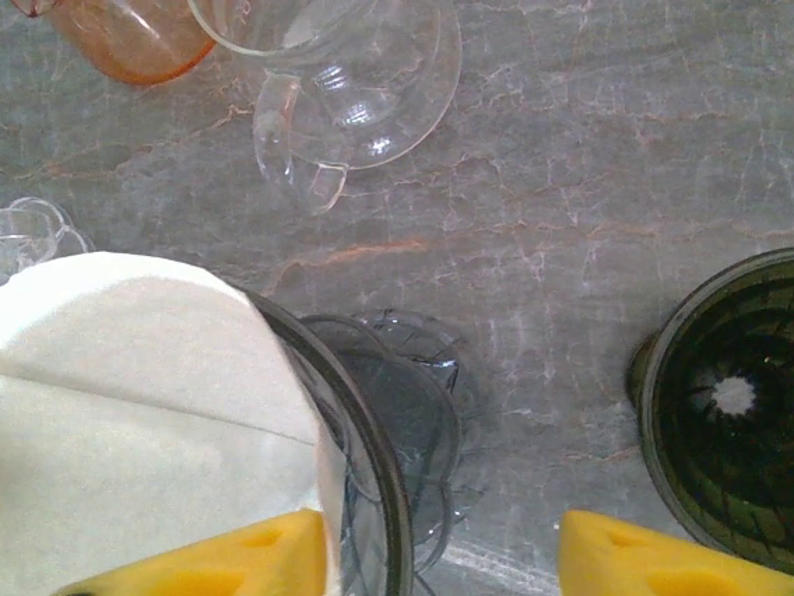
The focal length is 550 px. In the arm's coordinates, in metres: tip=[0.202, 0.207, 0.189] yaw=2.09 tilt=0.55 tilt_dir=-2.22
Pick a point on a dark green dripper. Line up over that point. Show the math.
Dark green dripper: at (758, 406)
Going straight down, the gripper lands at: (528, 423)
Gap right in the image ≈ 0.102 m
Gap up in the image ≈ 0.010 m
Image right, in the arm's axes = (cos(yaw), sin(yaw)) = (cos(2.09), sin(2.09)) = (-0.496, 0.868)
Image up, in the arm's axes = (-sin(yaw), cos(yaw)) = (-0.868, -0.496)
Move = gap right × image right + gap up × image up = 0.102 × (-0.496, 0.868) + 0.010 × (-0.868, -0.496) = (-0.059, 0.084) m
New position = tip + move = (0.202, 0.207) + (-0.059, 0.084) = (0.143, 0.291) m
Length of the move = √((-0.059)² + 0.084²) = 0.103 m
Lined up before moving (within 0.02 m)? 0.103 ≥ 0.02, so no
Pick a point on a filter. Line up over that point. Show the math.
Filter: at (130, 393)
Going straight down, the gripper lands at: (528, 423)
Gap right in the image ≈ -0.083 m
Gap up in the image ≈ 0.021 m
Image right, in the arm's axes = (cos(yaw), sin(yaw)) = (cos(2.09), sin(2.09)) = (-0.496, 0.868)
Image up, in the arm's axes = (-sin(yaw), cos(yaw)) = (-0.868, -0.496)
Move = gap right × image right + gap up × image up = -0.083 × (-0.496, 0.868) + 0.021 × (-0.868, -0.496) = (0.023, -0.082) m
New position = tip + move = (0.202, 0.207) + (0.023, -0.082) = (0.225, 0.125) m
Length of the move = √(0.023² + (-0.082)²) = 0.085 m
Lined up before moving (within 0.02 m)? 0.085 ≥ 0.02, so no
